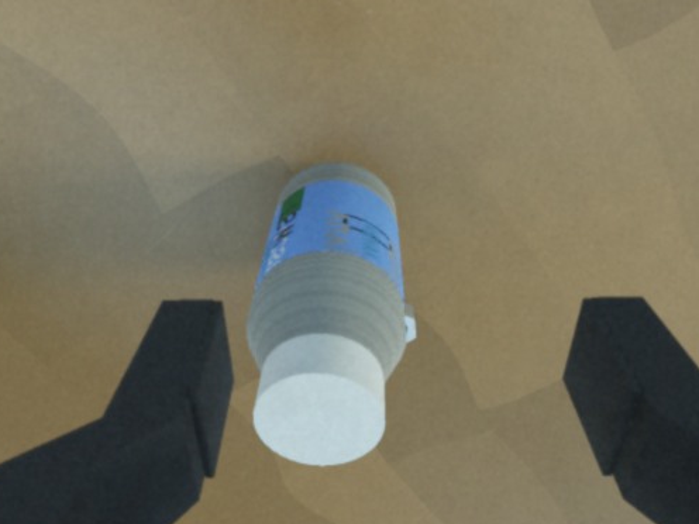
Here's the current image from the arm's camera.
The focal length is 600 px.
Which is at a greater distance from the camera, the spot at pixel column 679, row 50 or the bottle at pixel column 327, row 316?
The spot at pixel column 679, row 50
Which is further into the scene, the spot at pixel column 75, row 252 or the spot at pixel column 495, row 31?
The spot at pixel column 75, row 252
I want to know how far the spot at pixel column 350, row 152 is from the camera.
204 mm
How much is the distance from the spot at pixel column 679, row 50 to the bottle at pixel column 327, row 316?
137 mm
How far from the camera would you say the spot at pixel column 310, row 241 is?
164 mm
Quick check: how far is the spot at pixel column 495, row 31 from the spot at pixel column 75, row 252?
170 mm
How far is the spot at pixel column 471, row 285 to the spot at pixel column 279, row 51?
112 mm
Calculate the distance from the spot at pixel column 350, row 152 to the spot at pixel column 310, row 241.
53 mm
